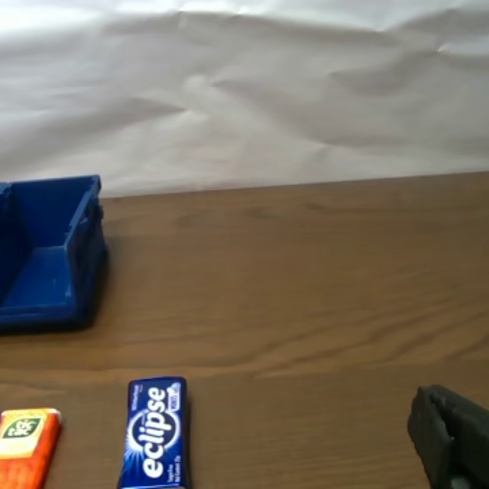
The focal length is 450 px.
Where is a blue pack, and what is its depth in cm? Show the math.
Position in the image: (158, 425)
Endpoints: (127, 433), (188, 432)
Apparent size = √((188 − 127)² + (433 − 432)²) = 61 px
True size ≈ 3.6 cm
Distance = focal length × true size ÷ apparent size = 450 × 3.6 ÷ 61 = 26.6 cm
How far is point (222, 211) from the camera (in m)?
0.565
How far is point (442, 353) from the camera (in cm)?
33.5
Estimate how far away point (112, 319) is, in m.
0.391
